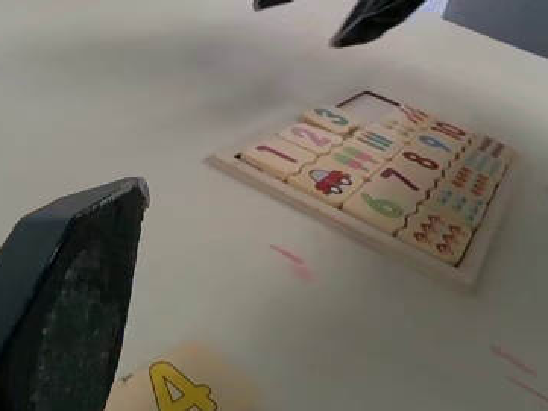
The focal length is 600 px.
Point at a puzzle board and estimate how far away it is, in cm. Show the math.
Location: (418, 185)
Edge pixels: (286, 121), (498, 223)
Size in the image = √((498 − 286)² + (223 − 121)²) = 235 px
Real size ≈ 12.4 cm
Distance = focal length × real size ÷ size in the image = 600 × 12.4 ÷ 235 = 31.7 cm
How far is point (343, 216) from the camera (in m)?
0.252
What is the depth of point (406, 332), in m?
0.197
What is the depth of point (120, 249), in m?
0.088
